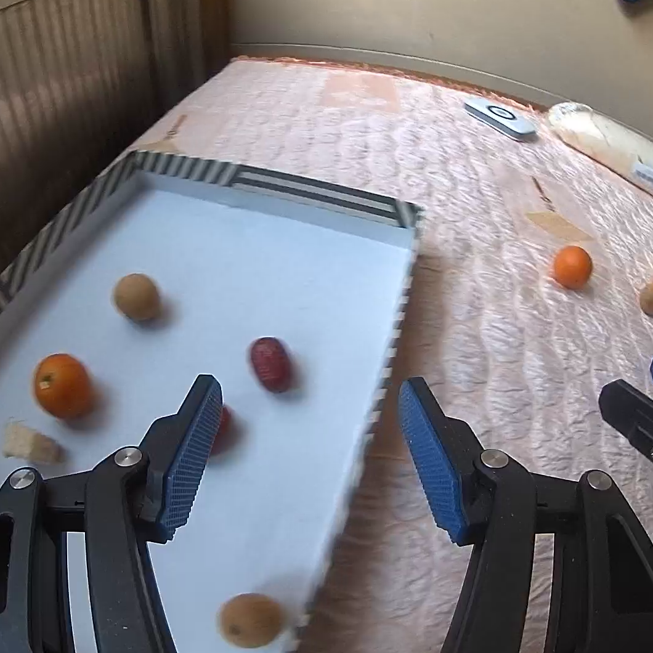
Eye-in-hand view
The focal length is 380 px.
How much jaw opening does the red date located at <272, 364> require (cm)?
1.9 centimetres

Of the two, the brown round fruit located at <137, 296> and the striped-rim tray located at <289, 186>, which is closest to the camera?
The brown round fruit

For the log: distance between the brown round fruit located at <137, 296> and the pale chunk located at <31, 442> (cm)?
9.6 centimetres

